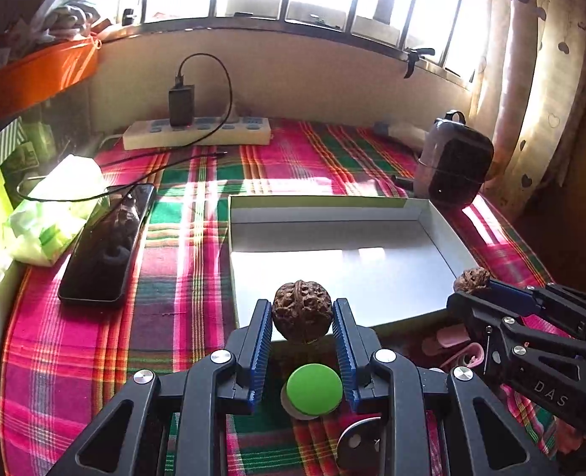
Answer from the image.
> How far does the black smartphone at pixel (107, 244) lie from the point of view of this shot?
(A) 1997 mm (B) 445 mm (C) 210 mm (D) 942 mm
C
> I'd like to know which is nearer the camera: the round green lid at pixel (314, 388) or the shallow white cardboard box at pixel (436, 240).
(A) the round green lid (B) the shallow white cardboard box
A
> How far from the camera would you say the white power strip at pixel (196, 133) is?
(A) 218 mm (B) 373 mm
B
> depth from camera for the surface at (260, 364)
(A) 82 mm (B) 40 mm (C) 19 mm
A
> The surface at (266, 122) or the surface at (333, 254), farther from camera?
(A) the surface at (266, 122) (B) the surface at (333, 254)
A
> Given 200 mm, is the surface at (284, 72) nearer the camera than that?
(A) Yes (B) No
B
